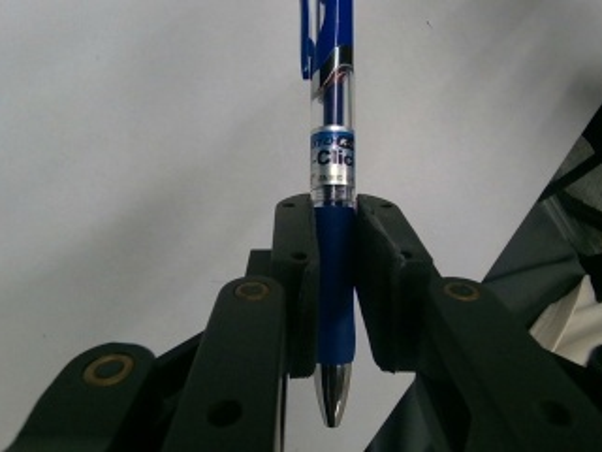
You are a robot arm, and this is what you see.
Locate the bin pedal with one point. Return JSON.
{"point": null}
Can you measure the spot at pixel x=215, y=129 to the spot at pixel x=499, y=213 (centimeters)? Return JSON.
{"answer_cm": 16.4}
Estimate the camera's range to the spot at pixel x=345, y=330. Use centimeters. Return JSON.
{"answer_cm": 10.1}
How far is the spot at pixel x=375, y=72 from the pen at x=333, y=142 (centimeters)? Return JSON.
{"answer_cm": 11.8}
